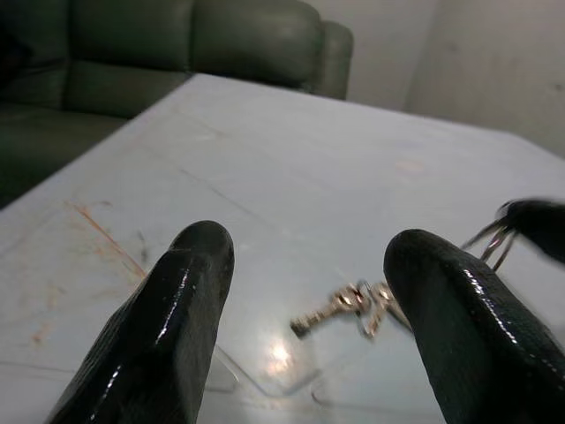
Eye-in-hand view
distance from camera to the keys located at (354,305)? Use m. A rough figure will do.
Looks like 0.23 m.

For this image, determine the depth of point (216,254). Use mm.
Around 86 mm.

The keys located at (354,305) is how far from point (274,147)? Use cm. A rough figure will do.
approx 30 cm

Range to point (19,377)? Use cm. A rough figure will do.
The camera is 15 cm from point (19,377).

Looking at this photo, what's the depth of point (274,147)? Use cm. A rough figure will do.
48 cm.

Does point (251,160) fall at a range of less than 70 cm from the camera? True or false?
true

